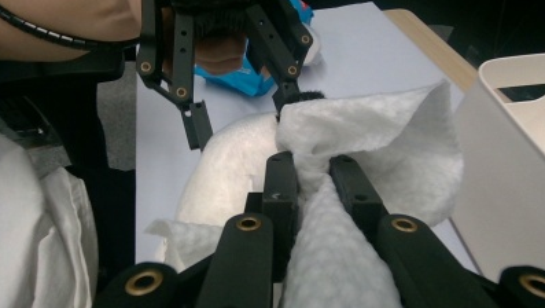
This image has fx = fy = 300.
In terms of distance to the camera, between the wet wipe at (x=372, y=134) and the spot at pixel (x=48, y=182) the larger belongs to the spot at pixel (x=48, y=182).
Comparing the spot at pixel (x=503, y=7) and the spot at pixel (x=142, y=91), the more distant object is the spot at pixel (x=503, y=7).
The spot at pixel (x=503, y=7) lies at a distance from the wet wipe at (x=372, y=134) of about 167 cm.
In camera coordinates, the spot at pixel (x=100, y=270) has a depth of 39 cm.
